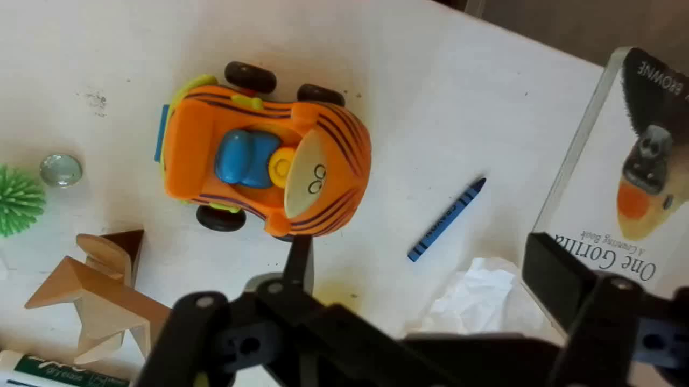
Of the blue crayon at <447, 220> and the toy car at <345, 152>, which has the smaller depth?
the toy car
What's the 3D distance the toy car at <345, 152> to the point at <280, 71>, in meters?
0.073 m
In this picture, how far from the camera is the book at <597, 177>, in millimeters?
333 mm
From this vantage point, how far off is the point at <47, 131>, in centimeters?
21.7 cm
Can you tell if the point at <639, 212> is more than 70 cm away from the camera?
no
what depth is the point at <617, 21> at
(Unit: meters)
0.918 m
